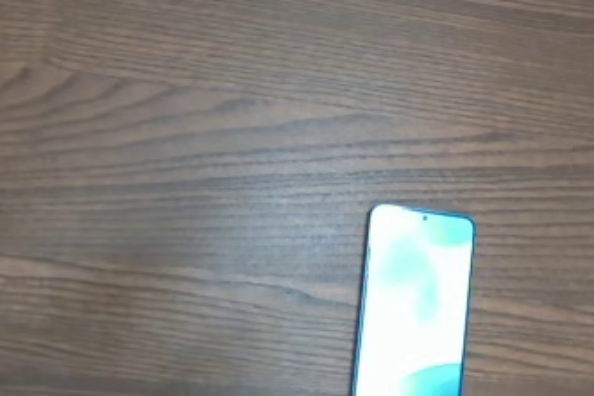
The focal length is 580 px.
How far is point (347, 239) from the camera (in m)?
0.40
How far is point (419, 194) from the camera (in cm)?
41.1
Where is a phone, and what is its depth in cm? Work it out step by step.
Pixel: (419, 239)
Endpoints: (360, 321), (465, 331)
Apparent size = sqrt((465 - 360)**2 + (331 - 321)**2) = 105 px
Actual size ~ 7.4 cm
Depth = focal length * actual size / apparent size = 580 * 7.4 / 105 = 40.9 cm
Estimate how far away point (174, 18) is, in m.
0.39
